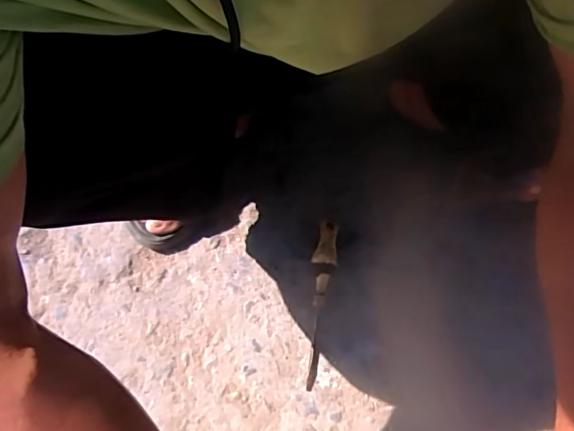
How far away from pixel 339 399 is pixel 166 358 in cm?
21.9

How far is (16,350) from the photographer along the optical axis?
0.239 m

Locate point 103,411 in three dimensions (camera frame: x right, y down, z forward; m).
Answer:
(-0.098, 0.105, 0.256)

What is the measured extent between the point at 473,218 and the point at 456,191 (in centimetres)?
4.6

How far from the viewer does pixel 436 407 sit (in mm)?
592

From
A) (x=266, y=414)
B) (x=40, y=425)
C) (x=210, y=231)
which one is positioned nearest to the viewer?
(x=40, y=425)

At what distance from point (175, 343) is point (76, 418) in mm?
367

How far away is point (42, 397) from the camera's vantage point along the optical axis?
234mm

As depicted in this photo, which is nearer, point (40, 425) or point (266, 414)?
point (40, 425)

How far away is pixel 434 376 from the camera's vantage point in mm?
609

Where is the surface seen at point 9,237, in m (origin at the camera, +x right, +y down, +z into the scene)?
(-0.139, 0.011, 0.241)

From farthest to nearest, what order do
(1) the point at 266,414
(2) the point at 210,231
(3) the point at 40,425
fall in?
(2) the point at 210,231
(1) the point at 266,414
(3) the point at 40,425

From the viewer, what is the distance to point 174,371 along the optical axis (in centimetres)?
59.3

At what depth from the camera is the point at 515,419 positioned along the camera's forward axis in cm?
58.5

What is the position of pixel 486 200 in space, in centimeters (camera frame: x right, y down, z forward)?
(28.3, -2.1, 68.0)

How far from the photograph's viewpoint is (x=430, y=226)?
68.2 cm

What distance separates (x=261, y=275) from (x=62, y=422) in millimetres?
405

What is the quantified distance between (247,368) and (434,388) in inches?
9.29

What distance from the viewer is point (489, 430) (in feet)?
1.907

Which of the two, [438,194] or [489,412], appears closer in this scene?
[489,412]

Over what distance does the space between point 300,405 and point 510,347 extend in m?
0.284

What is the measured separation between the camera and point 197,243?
649 millimetres

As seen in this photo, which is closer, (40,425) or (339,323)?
(40,425)
